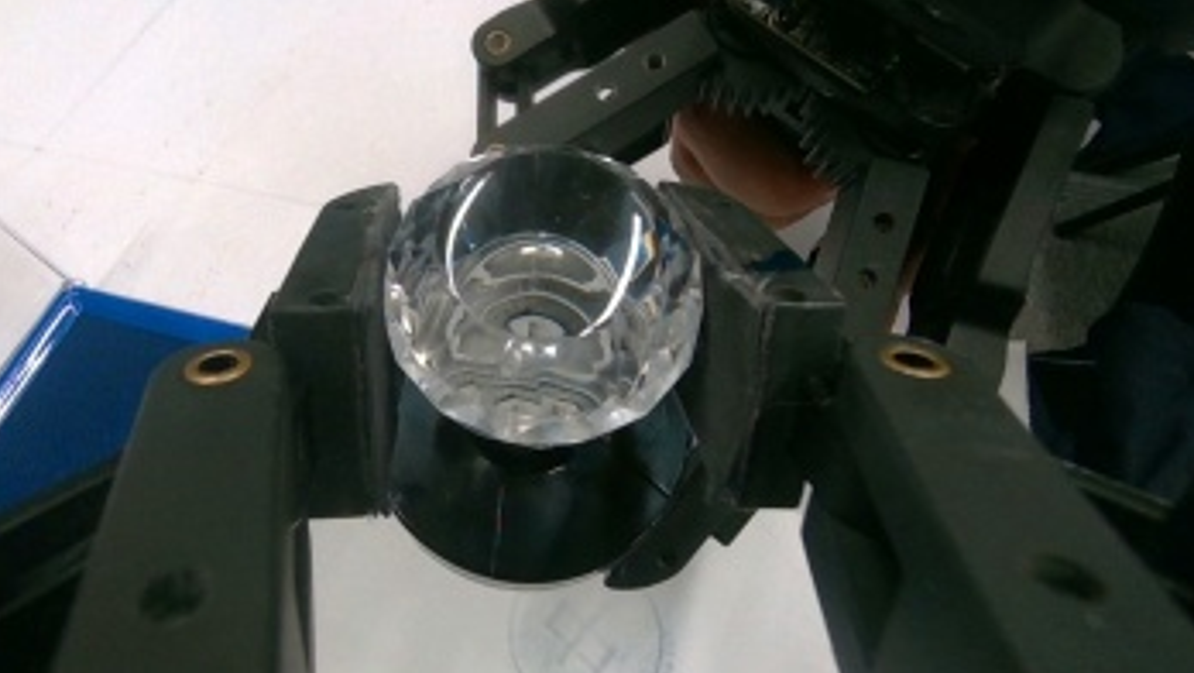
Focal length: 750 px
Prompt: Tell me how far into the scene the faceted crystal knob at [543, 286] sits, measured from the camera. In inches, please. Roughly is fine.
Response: Approximately 3 inches

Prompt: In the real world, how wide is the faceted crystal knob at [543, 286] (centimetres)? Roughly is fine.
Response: Approximately 4 centimetres

